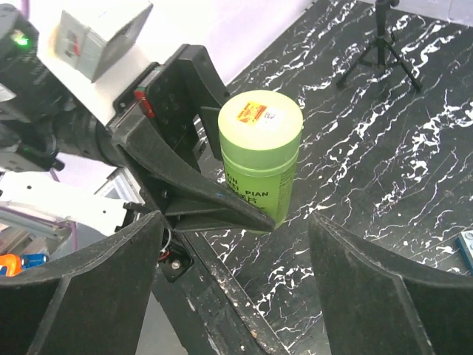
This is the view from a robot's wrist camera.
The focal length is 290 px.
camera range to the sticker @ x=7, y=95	18.6 cm.
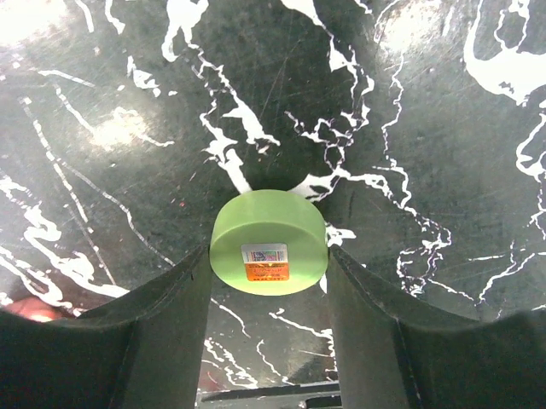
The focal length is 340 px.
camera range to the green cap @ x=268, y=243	12.9 cm.
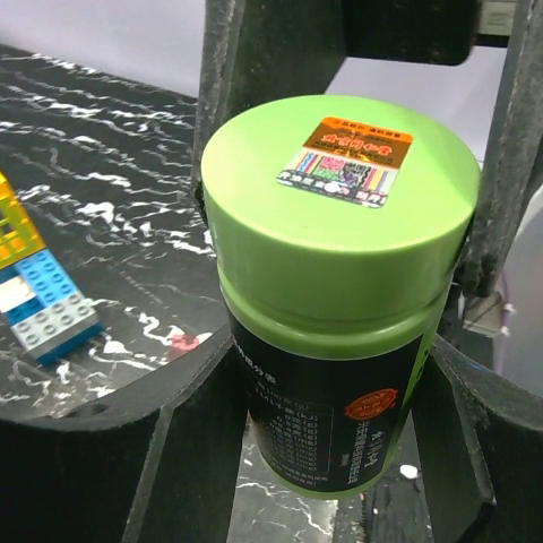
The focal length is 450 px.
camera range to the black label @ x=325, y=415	9.9 cm.
